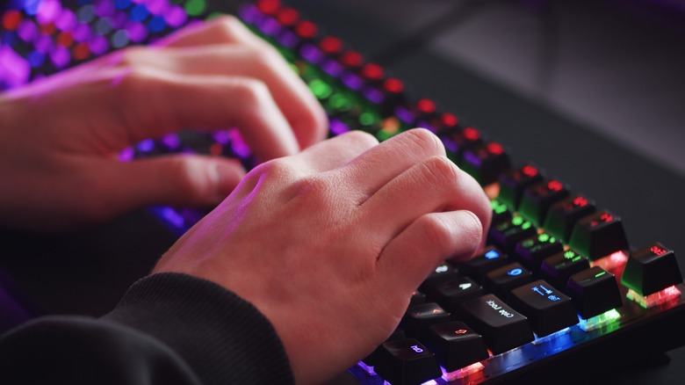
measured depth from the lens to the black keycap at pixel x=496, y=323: 41.0 cm
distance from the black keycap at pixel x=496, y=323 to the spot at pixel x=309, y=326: 6.6 cm
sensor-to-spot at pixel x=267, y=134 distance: 51.1 cm
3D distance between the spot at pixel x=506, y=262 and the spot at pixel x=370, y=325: 7.4 cm
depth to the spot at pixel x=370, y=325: 39.9 cm
